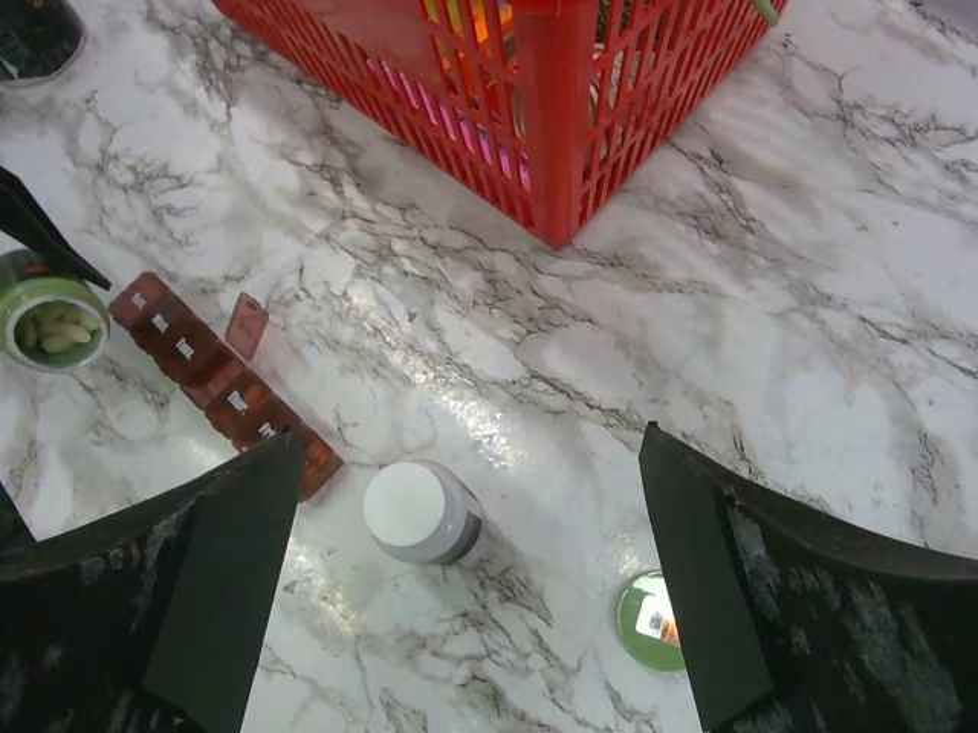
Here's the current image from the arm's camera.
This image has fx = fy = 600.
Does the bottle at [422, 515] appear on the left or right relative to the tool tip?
left
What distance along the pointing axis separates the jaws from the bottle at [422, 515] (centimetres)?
4.3 centimetres
